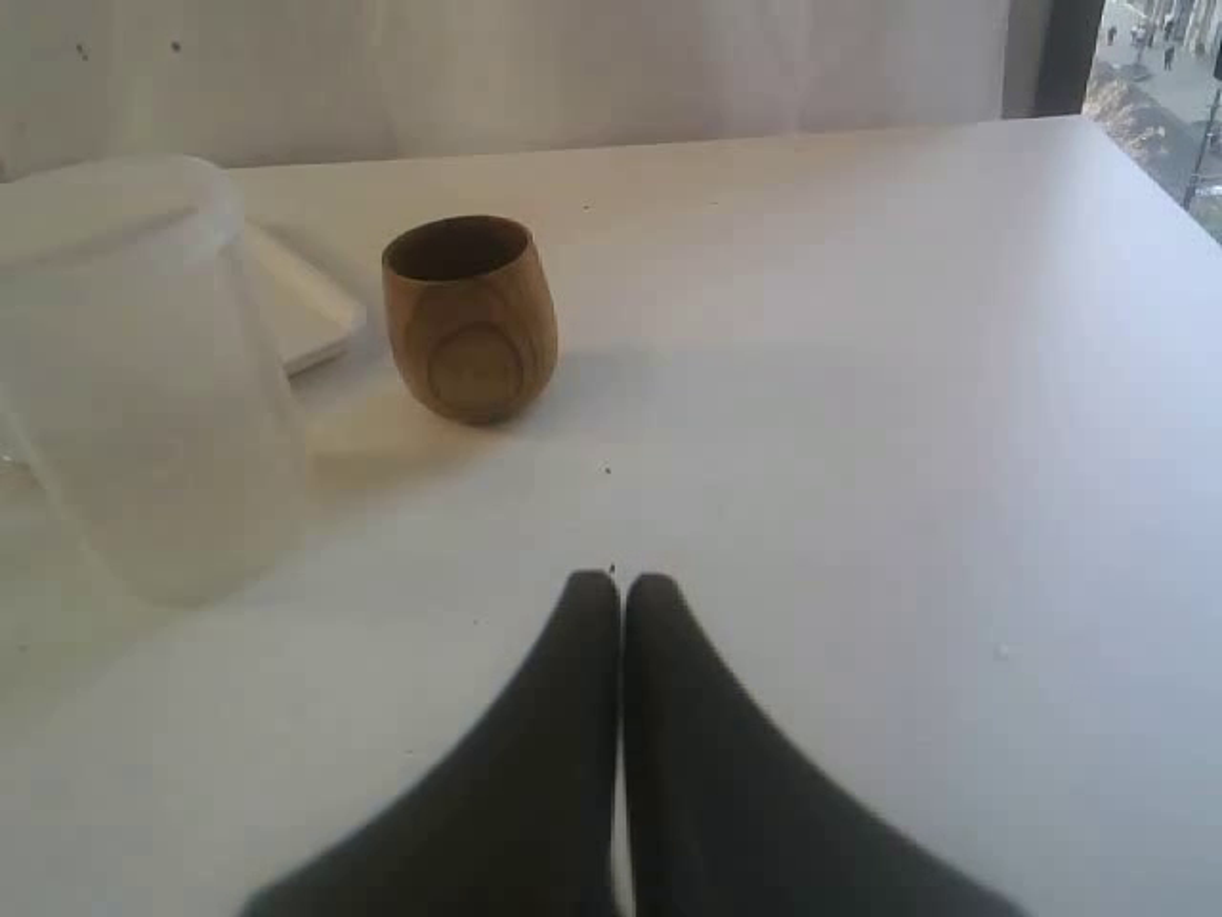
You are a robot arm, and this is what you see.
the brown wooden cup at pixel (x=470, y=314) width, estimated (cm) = 8
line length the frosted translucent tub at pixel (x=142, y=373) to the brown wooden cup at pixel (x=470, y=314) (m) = 0.14
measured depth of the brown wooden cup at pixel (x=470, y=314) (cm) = 42
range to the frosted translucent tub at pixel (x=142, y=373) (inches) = 12
